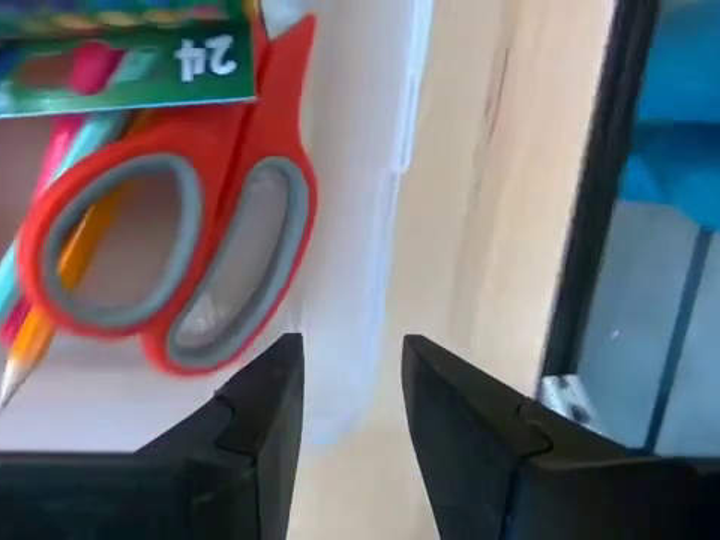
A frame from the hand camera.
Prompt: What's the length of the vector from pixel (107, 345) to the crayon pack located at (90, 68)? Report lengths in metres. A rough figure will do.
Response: 0.07 m

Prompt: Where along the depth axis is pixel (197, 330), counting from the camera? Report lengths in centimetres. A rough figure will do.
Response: 14 cm

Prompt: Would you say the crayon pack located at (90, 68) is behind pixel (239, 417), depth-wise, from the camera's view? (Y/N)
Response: Y

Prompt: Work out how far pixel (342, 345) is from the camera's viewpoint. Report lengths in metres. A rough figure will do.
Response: 0.17 m

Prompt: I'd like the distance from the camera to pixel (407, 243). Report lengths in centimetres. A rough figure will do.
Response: 17 cm

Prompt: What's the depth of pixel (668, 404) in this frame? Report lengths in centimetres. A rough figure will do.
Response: 132 cm

